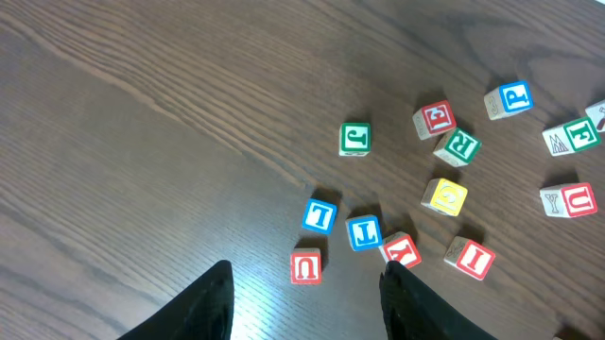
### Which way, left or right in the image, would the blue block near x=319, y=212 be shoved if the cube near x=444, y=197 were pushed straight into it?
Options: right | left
left

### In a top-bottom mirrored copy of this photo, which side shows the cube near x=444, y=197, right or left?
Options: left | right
right

